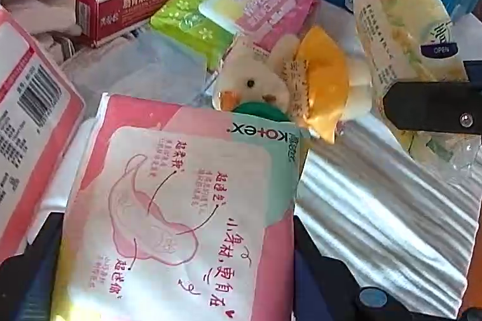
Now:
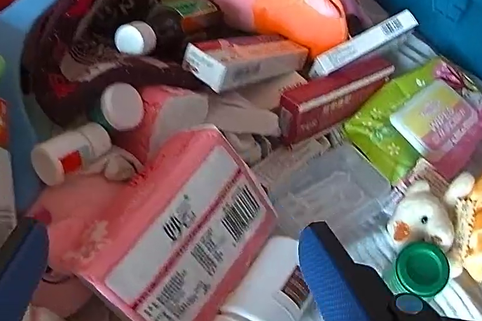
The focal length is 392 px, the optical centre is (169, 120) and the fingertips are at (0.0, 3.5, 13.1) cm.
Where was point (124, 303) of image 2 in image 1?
out of view
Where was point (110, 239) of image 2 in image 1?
out of view
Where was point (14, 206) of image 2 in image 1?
out of view
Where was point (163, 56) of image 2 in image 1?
out of view
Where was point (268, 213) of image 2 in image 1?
[73, 98]
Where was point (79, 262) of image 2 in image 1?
out of view
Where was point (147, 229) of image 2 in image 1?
out of view
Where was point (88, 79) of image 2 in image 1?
out of view
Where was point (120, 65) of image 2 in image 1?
out of view
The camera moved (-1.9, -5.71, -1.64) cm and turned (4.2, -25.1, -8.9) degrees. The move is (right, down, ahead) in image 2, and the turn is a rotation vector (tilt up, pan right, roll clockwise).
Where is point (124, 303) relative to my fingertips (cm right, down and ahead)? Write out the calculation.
In image 1: out of view, so can't triangulate
Estimated depth ~ 18.0 cm
Right of the camera ~ -2.2 cm
Down from the camera ~ 9.2 cm
From the fingertips = (right, down, depth) - fingertips = (-2.2, 9.2, 18.0) - (0.0, 3.5, 13.1) = (-2.2, 5.7, 4.9) cm
Between the fingers? no
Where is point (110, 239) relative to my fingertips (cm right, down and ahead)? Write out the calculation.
In image 1: out of view, so can't triangulate
Estimated depth ~ 19.4 cm
Right of the camera ~ -3.0 cm
Down from the camera ~ 6.2 cm
From the fingertips = (right, down, depth) - fingertips = (-3.0, 6.2, 19.4) - (0.0, 3.5, 13.1) = (-3.0, 2.7, 6.3) cm
Between the fingers? no
